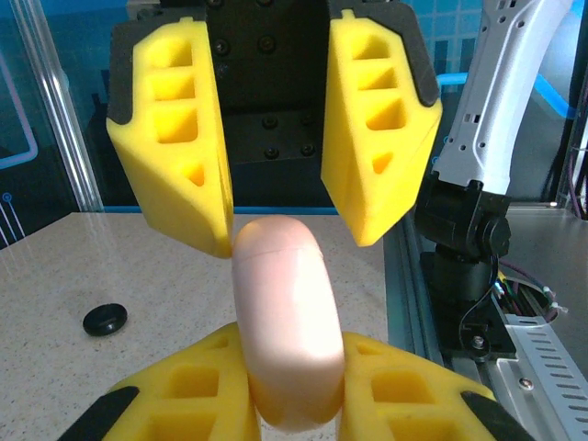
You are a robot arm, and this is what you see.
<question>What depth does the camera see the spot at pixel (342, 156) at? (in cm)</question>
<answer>9.7 cm</answer>
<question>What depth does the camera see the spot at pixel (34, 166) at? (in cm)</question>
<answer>74.1 cm</answer>
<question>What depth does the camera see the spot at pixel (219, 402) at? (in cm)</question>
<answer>5.8 cm</answer>
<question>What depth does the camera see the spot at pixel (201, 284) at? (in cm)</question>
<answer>51.1 cm</answer>
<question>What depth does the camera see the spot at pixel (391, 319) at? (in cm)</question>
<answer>43.0 cm</answer>
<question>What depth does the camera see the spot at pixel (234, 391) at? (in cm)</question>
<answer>6.1 cm</answer>
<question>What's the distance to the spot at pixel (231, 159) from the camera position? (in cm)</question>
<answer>15.6 cm</answer>
